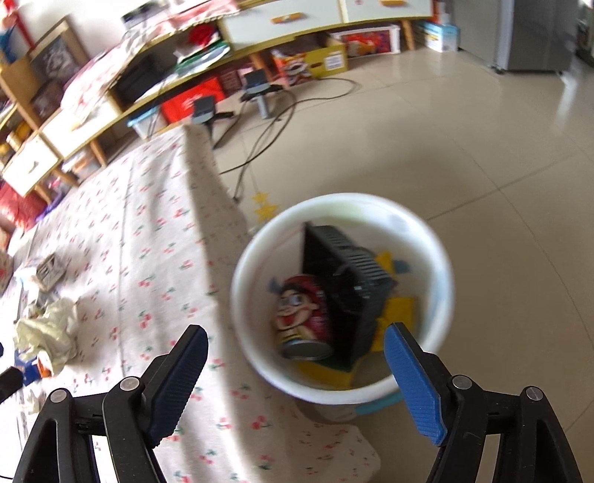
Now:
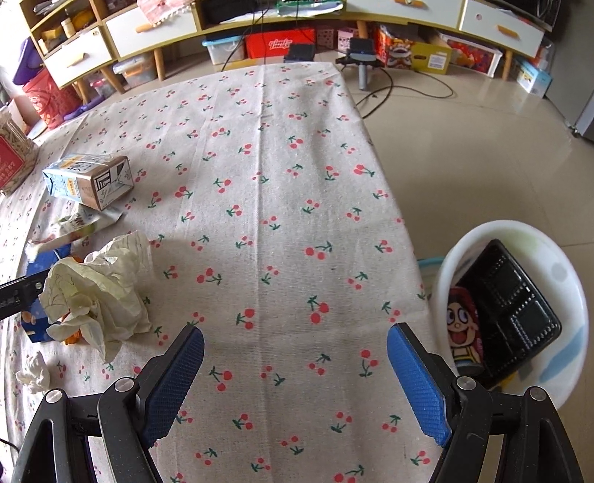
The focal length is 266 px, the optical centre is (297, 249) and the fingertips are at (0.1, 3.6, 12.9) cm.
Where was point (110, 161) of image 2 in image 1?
[46, 258]
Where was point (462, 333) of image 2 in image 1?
[292, 316]
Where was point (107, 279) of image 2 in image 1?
[47, 326]
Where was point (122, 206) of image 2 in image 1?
[61, 285]
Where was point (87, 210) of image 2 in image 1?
[42, 294]
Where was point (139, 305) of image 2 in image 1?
[69, 340]
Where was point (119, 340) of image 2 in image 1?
[62, 363]
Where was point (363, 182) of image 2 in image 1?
[179, 221]
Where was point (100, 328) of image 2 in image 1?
[48, 356]
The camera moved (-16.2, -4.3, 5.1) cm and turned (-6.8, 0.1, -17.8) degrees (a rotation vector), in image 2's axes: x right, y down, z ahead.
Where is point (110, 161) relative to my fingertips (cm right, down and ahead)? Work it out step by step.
Same point in image 1: (46, 258)
Lens distortion: too large to triangulate
Depth ≈ 18.7 cm
Right of the camera ≈ -16.9 cm
Down from the camera ≈ -7.9 cm
From the fingertips = (right, down, depth) - fingertips = (-16.9, -7.9, 18.7) - (0.1, 3.6, 12.9) = (-17.0, -11.5, 5.8) cm
Would closing now pinch that exact spot? no
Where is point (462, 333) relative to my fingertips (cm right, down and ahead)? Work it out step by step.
Same point in image 1: (292, 316)
Lens distortion: too large to triangulate
Depth ≈ 19.6 cm
Right of the camera ≈ 14.8 cm
Down from the camera ≈ 7.6 cm
From the fingertips = (right, down, depth) - fingertips = (14.8, 7.6, 19.6) - (0.1, 3.6, 12.9) = (14.7, 4.0, 6.7) cm
Would closing now pinch that exact spot? no
